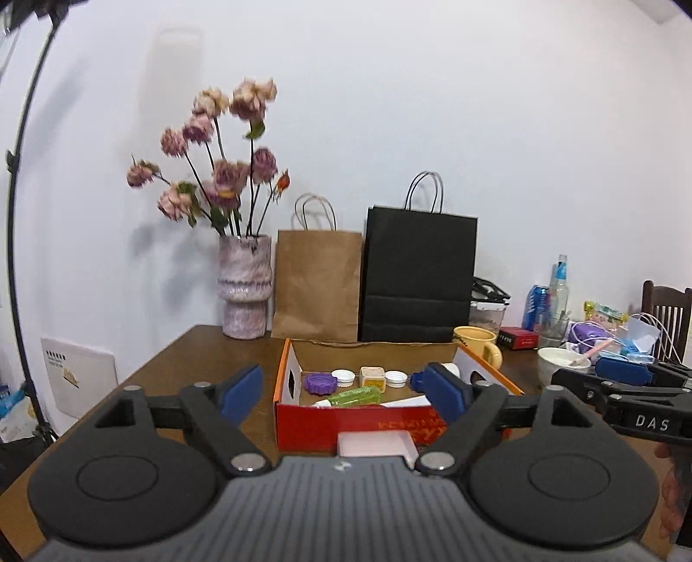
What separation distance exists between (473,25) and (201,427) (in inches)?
45.48

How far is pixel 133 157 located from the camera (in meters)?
0.750

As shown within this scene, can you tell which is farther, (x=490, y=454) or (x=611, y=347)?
(x=611, y=347)

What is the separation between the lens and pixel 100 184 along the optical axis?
2.483ft

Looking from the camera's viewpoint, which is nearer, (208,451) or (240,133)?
(208,451)

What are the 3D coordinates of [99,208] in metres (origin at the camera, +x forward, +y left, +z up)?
(0.769, 0.762, 0.248)

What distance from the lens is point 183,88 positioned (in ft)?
2.366

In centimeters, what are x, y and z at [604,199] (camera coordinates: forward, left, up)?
(80.0, -88.3, 29.8)

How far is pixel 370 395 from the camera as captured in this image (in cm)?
47.4

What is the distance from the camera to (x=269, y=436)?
1.253 feet

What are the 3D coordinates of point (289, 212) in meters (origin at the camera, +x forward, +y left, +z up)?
(0.794, 0.137, 0.191)

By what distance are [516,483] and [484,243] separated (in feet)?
2.838

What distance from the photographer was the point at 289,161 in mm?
772

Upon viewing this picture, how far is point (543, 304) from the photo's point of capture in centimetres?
79.6

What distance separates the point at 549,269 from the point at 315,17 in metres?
1.031

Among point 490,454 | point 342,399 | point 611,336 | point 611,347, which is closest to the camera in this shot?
point 490,454

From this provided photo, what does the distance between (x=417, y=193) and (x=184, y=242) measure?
636 mm

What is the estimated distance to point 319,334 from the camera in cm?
75.6

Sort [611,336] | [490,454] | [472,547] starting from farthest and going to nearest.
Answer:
[611,336] → [490,454] → [472,547]

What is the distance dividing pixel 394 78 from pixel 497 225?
0.494 meters

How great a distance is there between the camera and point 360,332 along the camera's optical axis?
75.6cm

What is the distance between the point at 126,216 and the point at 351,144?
678 millimetres

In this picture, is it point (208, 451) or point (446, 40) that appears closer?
point (208, 451)
